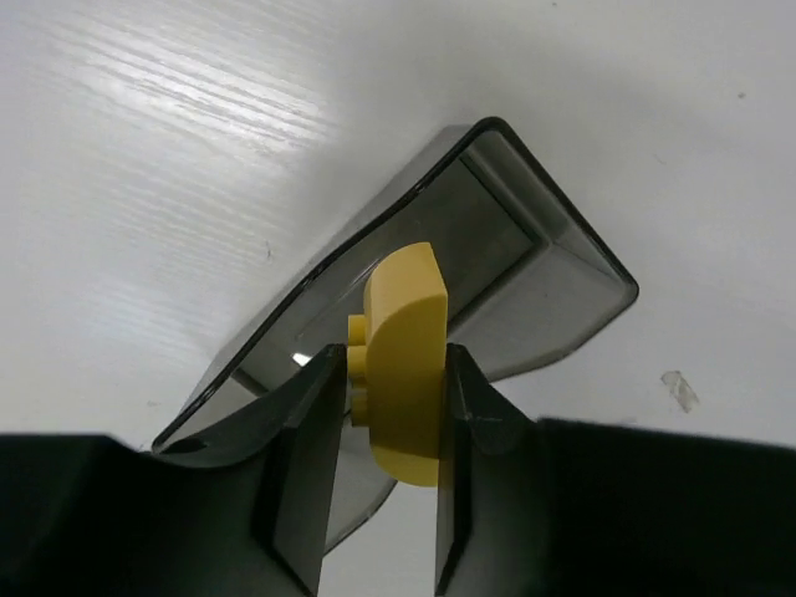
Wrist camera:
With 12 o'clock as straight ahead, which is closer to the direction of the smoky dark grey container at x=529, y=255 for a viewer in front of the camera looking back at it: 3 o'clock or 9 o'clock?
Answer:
9 o'clock
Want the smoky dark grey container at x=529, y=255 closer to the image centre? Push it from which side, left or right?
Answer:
right
